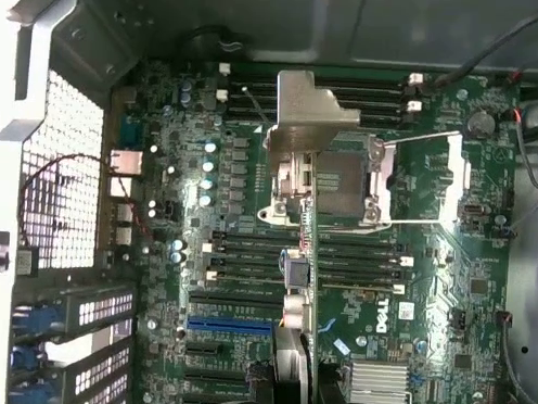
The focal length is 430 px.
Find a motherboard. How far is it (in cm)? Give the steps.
Pixel: (411, 206)
Edge pixels: (113, 237), (507, 251)
Span in pixels = √((507 - 113)² + (251 - 237)²) = 394 px
Physical span ≈ 30.2 cm
Distance = focal length × physical span / span in pixels = 430 × 30.2 / 394 = 33.0 cm
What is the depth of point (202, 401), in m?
0.331
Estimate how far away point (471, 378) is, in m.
0.326
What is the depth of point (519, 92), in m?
0.328
